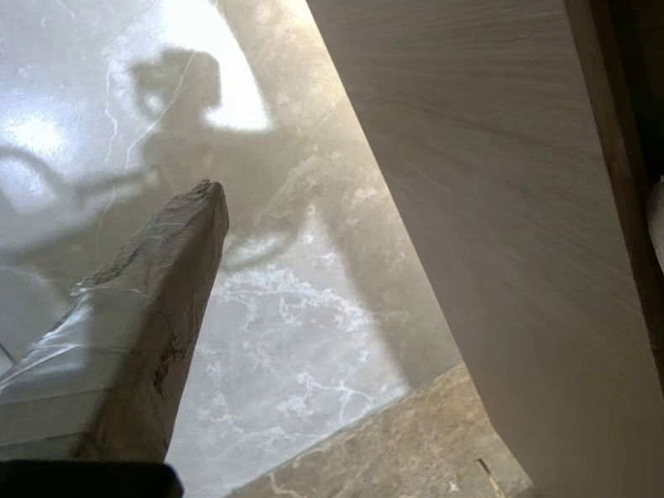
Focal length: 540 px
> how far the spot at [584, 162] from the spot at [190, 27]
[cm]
Somewhere around 49.2 cm.
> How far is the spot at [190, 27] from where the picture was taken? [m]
Its depth is about 0.532 m.
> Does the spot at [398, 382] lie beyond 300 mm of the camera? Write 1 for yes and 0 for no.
1
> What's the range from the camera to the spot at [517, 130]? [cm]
I'd say 14.8 cm.
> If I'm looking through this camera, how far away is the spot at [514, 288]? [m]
The spot at [514, 288] sits about 0.219 m away.
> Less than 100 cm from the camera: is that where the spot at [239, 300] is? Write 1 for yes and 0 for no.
1
